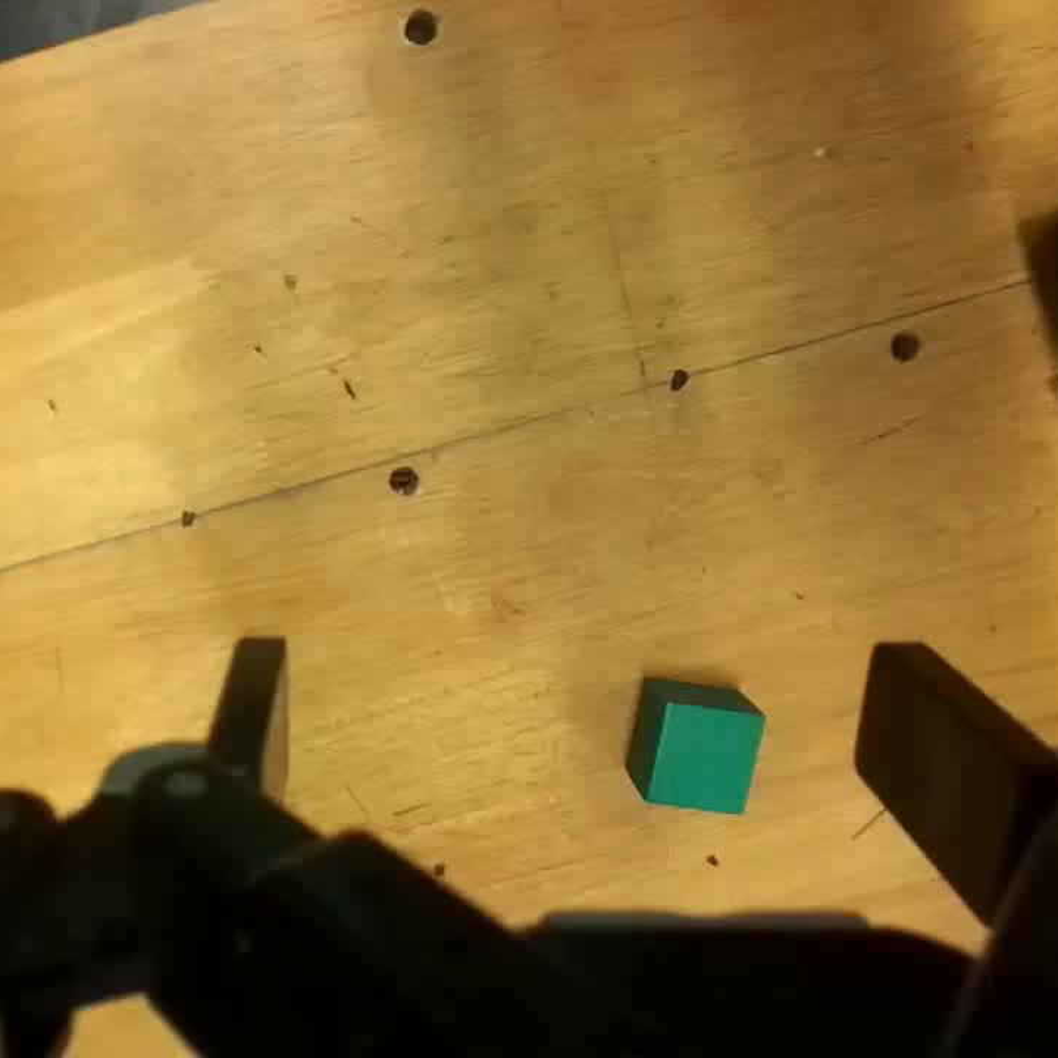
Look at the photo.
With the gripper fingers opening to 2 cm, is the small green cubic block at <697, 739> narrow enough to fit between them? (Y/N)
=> N.
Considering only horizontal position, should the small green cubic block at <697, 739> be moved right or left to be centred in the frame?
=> Left.
